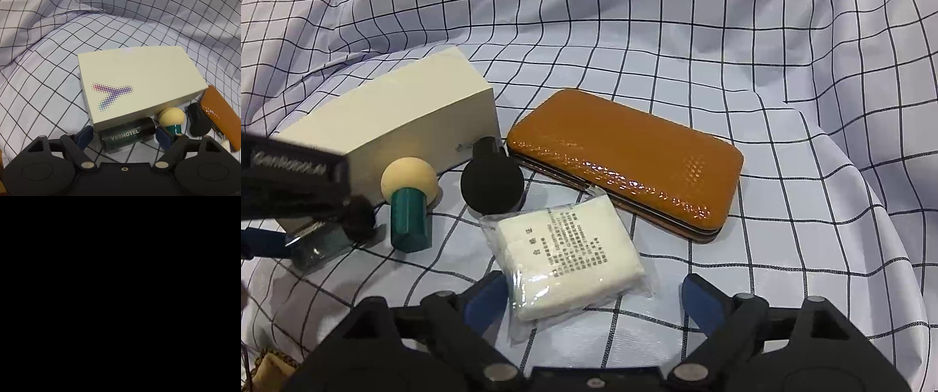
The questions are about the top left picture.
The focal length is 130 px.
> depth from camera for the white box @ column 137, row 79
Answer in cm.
About 14.1 centimetres.
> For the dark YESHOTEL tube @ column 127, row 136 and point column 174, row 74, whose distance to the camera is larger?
Point column 174, row 74.
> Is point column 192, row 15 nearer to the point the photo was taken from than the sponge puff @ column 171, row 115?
No.
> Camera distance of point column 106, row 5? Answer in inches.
About 11.2 inches.
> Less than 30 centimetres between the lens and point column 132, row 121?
Yes.
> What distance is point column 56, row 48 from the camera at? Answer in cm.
About 20.7 centimetres.
